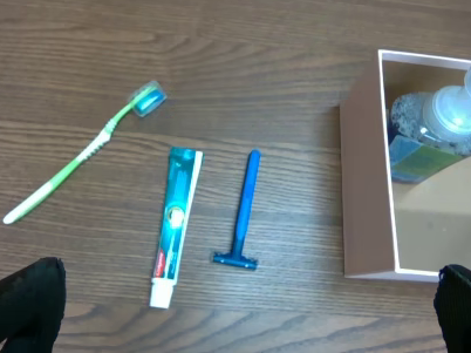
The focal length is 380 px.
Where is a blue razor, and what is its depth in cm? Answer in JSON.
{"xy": [232, 258], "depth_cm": 34.0}
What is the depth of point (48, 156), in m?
0.364
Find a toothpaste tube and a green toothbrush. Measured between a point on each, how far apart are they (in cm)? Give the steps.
Toothpaste tube: at (185, 158), depth ≈ 37.1 cm
Green toothbrush: at (149, 96), depth ≈ 38.7 cm
Offset across the image ≈ 7.4 cm
Depth offset = 38.7 - 37.1 = 1.6 cm
Straight-line distance = √(offset across the image² + depth offset²) = √(7.4² + 1.6²) = 7.6 cm
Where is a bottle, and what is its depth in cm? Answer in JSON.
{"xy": [435, 120], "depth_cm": 29.5}
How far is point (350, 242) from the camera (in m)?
0.351
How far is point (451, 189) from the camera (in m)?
0.403
